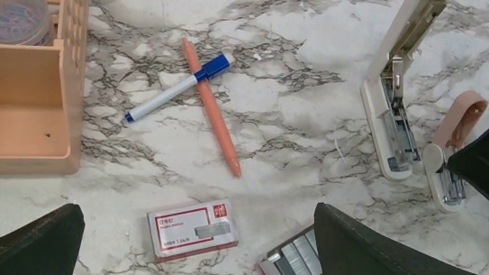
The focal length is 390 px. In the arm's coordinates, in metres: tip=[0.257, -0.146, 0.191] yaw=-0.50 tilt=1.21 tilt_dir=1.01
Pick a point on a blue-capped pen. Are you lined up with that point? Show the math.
Blue-capped pen: at (219, 64)
Going straight down, the gripper lands at: (168, 257)
Gap right in the picture: about 0.037 m
Gap up in the picture: about 0.167 m
Picture right, in the arm's axes = (cos(yaw), sin(yaw)) = (cos(-0.50), sin(-0.50)) = (0.878, -0.479)
Picture up, in the arm's axes = (-sin(yaw), cos(yaw)) = (0.479, 0.878)
Move = gap right * picture right + gap up * picture up = 0.037 * (0.878, -0.479) + 0.167 * (0.479, 0.878) = (0.112, 0.129) m
New position = tip + move = (0.257, -0.146) + (0.112, 0.129) = (0.369, -0.017) m
Length of the move = sqrt(0.112^2 + 0.129^2) = 0.171 m
Lined up (within 0.02 m)? 0.171 >= 0.02, so no
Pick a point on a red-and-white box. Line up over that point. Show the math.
Red-and-white box: at (192, 230)
Going straight down, the gripper lands at: (168, 257)
Gap right in the picture: about 0.017 m
Gap up in the picture: about 0.021 m
Picture right, in the arm's axes = (cos(yaw), sin(yaw)) = (cos(-0.50), sin(-0.50)) = (0.878, -0.479)
Picture up, in the arm's axes = (-sin(yaw), cos(yaw)) = (0.479, 0.878)
Move = gap right * picture right + gap up * picture up = 0.017 * (0.878, -0.479) + 0.021 * (0.479, 0.878) = (0.025, 0.010) m
New position = tip + move = (0.257, -0.146) + (0.025, 0.010) = (0.282, -0.136) m
Length of the move = sqrt(0.025^2 + 0.010^2) = 0.027 m
Lined up before moving (within 0.02 m)? 0.027 >= 0.02, so no
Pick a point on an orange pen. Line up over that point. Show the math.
Orange pen: at (208, 99)
Going straight down, the gripper lands at: (168, 257)
Gap right in the picture: about 0.030 m
Gap up in the picture: about 0.139 m
Picture right, in the arm's axes = (cos(yaw), sin(yaw)) = (cos(-0.50), sin(-0.50)) = (0.878, -0.479)
Picture up, in the arm's axes = (-sin(yaw), cos(yaw)) = (0.479, 0.878)
Move = gap right * picture right + gap up * picture up = 0.030 * (0.878, -0.479) + 0.139 * (0.479, 0.878) = (0.093, 0.108) m
New position = tip + move = (0.257, -0.146) + (0.093, 0.108) = (0.350, -0.038) m
Length of the move = sqrt(0.093^2 + 0.108^2) = 0.143 m
Lined up before moving (within 0.02 m)? 0.143 >= 0.02, so no
